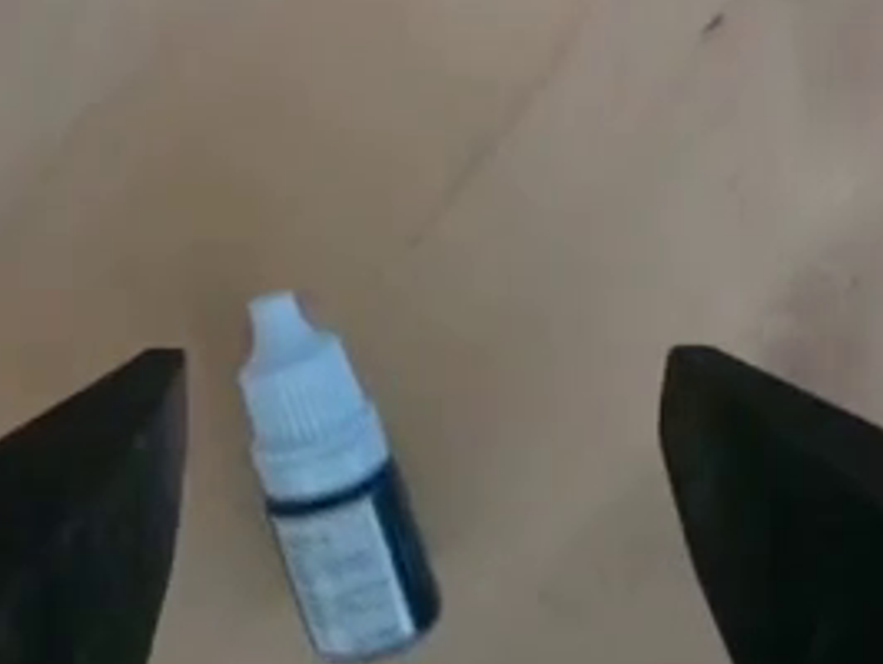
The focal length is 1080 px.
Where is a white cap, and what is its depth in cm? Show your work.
Location: (320, 449)
Opposite edges: (269, 297), (334, 492)
Span in pixels = √((334 − 269)² + (492 − 297)²) = 206 px
Actual span ≈ 2.8 cm
Depth = focal length × actual span / span in pixels = 1080 × 2.8 / 206 = 14.7 cm
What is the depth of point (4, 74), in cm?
14.9
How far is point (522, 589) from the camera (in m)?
0.16
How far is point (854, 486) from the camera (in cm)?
7.3
